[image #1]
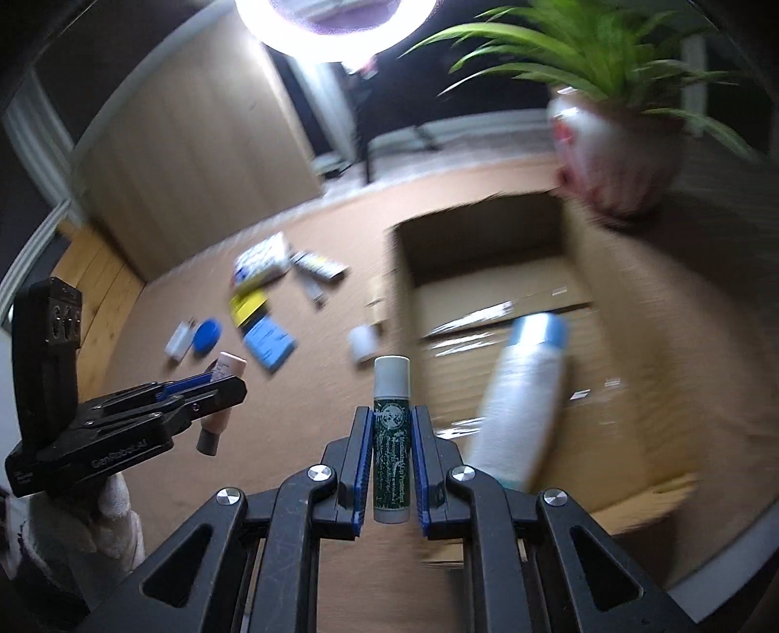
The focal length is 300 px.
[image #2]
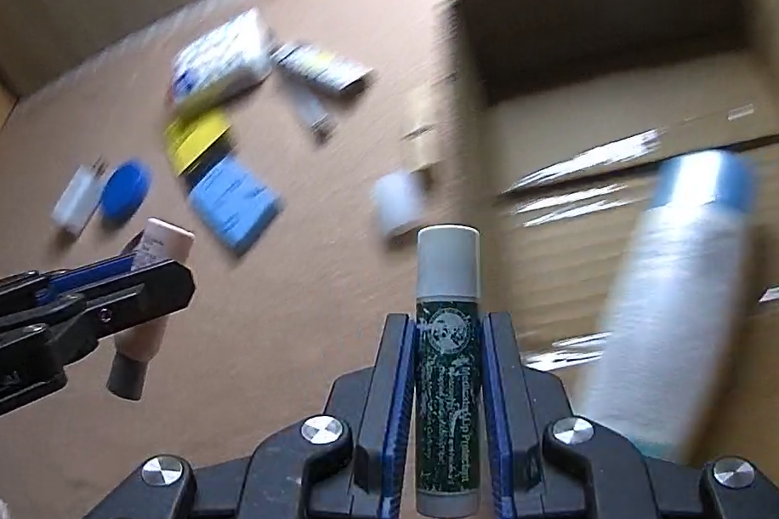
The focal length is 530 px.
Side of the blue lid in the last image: right.
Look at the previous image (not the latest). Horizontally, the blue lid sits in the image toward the right.
